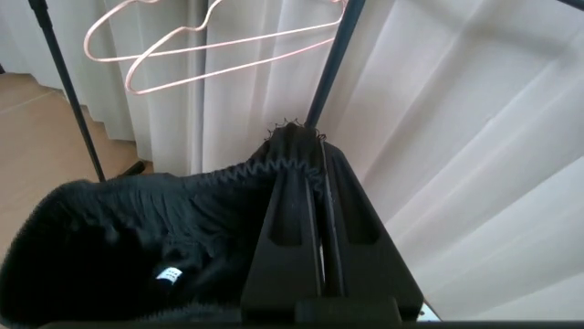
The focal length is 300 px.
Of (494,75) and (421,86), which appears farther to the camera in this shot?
(421,86)

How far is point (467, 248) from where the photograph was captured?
0.73 metres

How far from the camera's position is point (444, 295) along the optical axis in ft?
3.05

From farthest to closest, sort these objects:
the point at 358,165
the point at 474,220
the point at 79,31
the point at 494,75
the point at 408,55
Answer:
1. the point at 79,31
2. the point at 358,165
3. the point at 474,220
4. the point at 408,55
5. the point at 494,75

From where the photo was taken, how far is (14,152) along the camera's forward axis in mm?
1325

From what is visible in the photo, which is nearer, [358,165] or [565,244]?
[565,244]

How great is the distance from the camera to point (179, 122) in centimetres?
110.8

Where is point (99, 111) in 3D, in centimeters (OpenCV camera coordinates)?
(-95.0, -26.6, 145.1)

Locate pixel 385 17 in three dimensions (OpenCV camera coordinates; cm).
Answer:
(16.0, -24.8, 49.7)

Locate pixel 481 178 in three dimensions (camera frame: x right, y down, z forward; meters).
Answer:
(0.402, 0.029, 0.619)

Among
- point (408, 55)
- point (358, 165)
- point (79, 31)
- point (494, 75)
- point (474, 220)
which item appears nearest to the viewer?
point (494, 75)

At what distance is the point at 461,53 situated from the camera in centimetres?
52.0

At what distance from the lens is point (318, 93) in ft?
1.49

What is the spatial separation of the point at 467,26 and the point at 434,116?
0.563ft

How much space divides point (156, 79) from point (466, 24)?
2.813 ft

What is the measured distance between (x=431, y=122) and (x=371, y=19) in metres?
0.24

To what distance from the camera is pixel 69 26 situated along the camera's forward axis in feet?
3.70

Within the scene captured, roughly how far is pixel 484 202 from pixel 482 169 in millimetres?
85

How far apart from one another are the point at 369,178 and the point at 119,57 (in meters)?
0.93

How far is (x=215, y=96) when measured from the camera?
844 millimetres

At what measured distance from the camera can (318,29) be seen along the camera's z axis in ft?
2.04

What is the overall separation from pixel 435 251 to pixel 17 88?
211.4 cm

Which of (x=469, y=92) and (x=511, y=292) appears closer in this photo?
(x=469, y=92)
